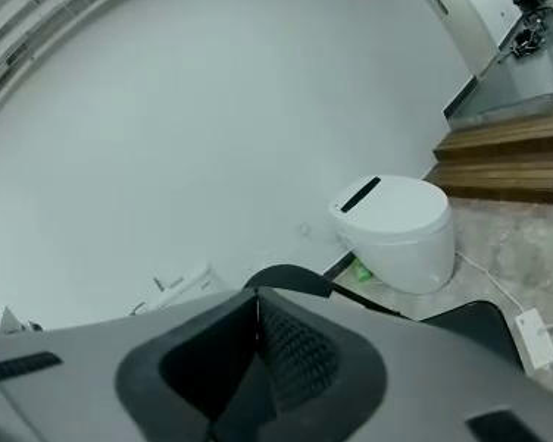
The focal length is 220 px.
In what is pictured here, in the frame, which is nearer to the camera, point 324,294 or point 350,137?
point 324,294

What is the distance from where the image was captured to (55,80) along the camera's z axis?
0.90 m

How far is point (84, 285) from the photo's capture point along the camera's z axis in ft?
3.94

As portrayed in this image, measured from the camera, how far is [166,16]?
100.8 centimetres

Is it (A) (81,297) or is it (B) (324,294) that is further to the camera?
(A) (81,297)

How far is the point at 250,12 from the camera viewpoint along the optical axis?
3.736 ft

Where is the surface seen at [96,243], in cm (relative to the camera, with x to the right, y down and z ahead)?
(-114.5, 18.5, 118.1)

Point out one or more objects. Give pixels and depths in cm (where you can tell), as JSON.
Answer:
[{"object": "chair", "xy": [472, 328]}, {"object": "rounded toilet", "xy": [399, 228], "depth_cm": 87.4}]

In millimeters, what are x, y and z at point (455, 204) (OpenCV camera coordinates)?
(1240, -67, 1347)

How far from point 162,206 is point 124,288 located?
0.63 meters

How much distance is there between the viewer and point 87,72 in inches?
37.64

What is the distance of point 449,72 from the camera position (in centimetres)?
163.1

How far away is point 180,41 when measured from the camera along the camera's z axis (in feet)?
3.53

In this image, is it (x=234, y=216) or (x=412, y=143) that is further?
(x=412, y=143)

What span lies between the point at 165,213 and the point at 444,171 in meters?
2.07

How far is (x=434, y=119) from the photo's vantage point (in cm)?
164.1

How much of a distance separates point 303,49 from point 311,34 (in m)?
0.16

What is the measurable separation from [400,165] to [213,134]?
4.647ft
